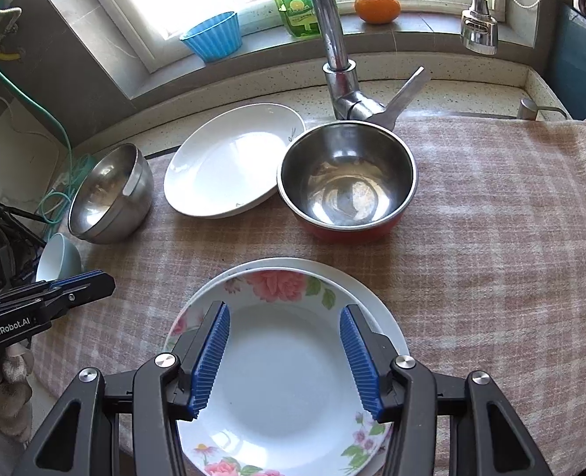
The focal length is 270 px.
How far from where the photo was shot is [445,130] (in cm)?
26.1

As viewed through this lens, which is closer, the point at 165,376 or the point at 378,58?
the point at 165,376

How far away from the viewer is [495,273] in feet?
0.599

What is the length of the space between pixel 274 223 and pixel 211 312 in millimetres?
165

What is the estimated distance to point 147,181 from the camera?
0.295 metres

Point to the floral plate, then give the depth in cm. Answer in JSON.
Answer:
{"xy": [280, 445], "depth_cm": 16.1}

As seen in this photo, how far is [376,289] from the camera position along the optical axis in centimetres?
21.2

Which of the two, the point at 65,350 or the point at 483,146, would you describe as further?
the point at 65,350

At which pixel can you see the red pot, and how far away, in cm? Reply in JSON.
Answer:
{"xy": [346, 195], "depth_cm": 23.7}

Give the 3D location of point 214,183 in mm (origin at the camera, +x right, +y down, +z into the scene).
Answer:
(-93, -66, 311)

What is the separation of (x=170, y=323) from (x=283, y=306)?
132mm

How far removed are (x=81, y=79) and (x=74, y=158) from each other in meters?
0.331

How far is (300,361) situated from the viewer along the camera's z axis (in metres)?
0.190

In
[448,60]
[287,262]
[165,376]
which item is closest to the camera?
[165,376]

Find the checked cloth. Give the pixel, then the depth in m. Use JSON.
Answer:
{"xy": [499, 248], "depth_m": 0.190}

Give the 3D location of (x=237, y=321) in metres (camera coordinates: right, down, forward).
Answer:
(-0.046, 0.069, 0.214)

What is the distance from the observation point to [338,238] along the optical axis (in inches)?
7.77

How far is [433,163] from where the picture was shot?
9.60 inches

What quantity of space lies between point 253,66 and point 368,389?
0.475 meters

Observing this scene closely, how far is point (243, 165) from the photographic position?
31.3 cm
